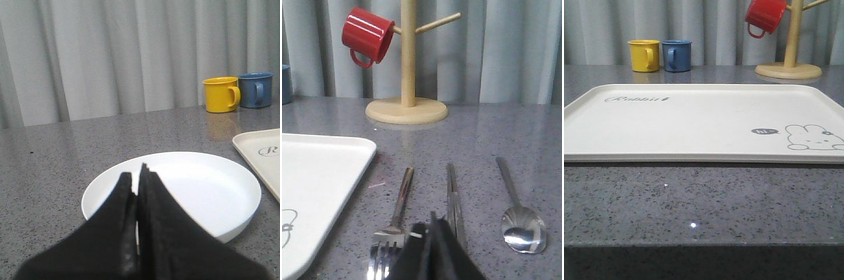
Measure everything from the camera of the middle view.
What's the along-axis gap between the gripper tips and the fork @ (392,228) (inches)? Estimated 5.4 inches.
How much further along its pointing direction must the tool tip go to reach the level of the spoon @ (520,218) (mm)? Approx. 164 millimeters.
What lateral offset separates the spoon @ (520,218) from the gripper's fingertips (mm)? Roughly 80 millimeters to the right.
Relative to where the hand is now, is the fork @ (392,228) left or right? From what I can see, left.
